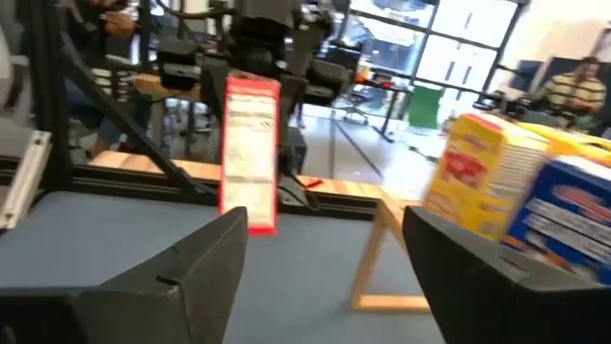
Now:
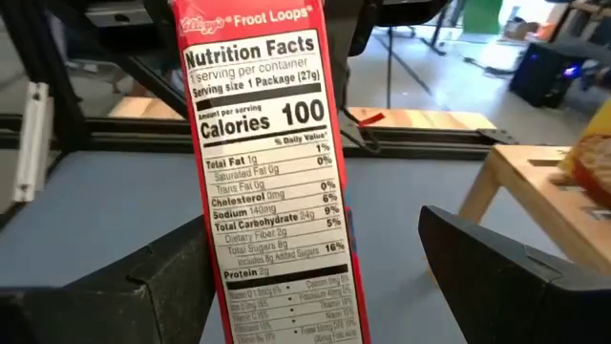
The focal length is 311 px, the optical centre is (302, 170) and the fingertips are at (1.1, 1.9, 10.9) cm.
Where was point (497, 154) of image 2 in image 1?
[383, 203]
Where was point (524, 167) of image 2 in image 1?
[395, 211]
